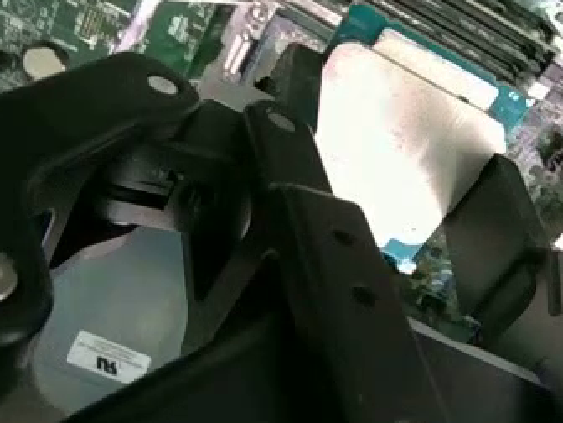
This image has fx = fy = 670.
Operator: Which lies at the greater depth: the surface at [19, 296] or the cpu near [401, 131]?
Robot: The cpu near [401, 131]
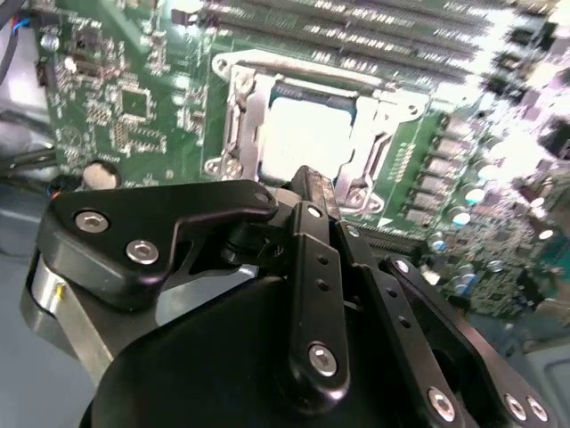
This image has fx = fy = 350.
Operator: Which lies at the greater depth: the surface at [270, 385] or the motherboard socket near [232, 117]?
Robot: The motherboard socket near [232, 117]
